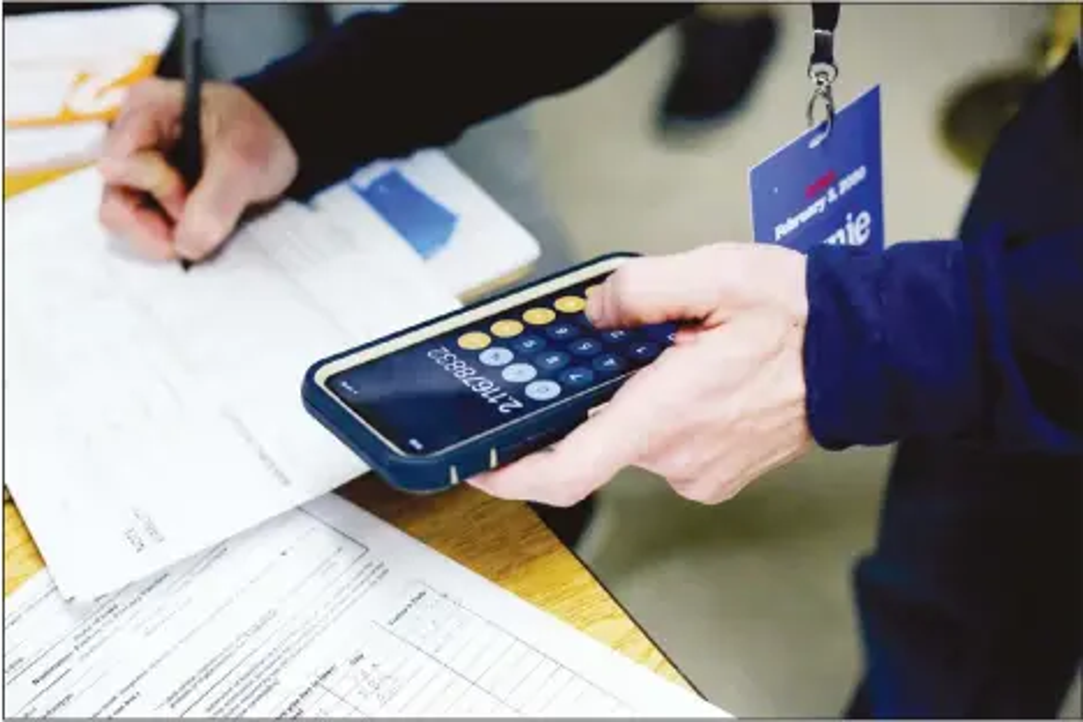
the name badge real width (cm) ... 6.9
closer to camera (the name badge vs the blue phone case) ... blue phone case
